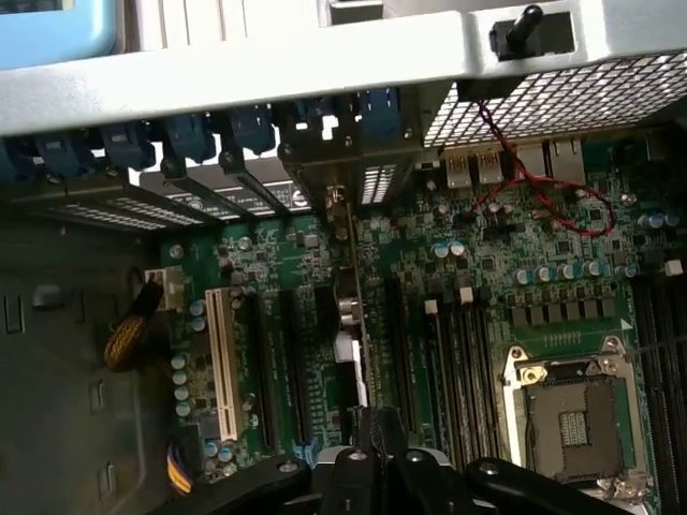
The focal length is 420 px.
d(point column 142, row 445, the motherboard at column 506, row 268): 23 centimeters.
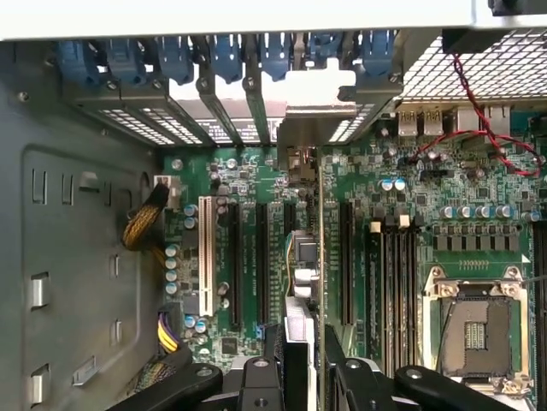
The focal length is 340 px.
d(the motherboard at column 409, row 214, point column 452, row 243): 4 centimeters.
